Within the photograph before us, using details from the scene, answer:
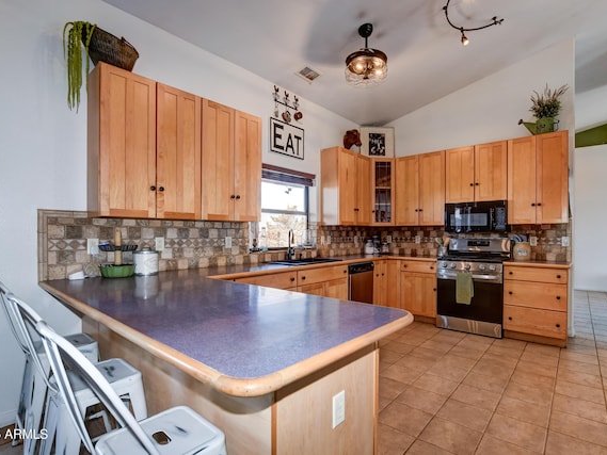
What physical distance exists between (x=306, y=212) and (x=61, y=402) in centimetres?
332

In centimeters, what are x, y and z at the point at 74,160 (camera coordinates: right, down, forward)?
(-162, -47, 227)

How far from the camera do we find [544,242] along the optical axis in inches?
151

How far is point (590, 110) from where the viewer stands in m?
5.86

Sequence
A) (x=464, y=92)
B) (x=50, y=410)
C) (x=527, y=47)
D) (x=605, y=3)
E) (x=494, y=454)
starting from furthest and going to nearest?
(x=464, y=92), (x=527, y=47), (x=605, y=3), (x=494, y=454), (x=50, y=410)

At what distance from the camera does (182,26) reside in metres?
2.66

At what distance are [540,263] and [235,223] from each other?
3.38 metres

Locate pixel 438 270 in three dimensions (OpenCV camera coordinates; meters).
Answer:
(1.76, 0.55, 4.02)

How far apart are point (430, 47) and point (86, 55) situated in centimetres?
316

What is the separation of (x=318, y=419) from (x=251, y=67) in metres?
3.34

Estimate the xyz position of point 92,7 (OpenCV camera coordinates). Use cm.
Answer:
(-153, -159, 232)

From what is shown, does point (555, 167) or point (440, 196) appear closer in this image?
point (555, 167)

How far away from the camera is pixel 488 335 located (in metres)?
3.64

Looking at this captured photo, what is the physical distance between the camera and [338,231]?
4638 millimetres

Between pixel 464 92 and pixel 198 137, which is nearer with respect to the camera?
pixel 198 137

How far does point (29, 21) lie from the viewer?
2.09m

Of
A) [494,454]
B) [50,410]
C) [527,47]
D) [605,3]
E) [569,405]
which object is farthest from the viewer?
[527,47]

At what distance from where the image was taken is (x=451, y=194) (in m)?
4.23

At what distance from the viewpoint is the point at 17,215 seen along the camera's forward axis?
6.74 feet

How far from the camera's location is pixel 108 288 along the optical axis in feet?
6.05

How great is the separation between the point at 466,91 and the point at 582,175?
4073 millimetres

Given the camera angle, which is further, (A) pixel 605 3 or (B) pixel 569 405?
(A) pixel 605 3

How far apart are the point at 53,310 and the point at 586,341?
16.8 feet
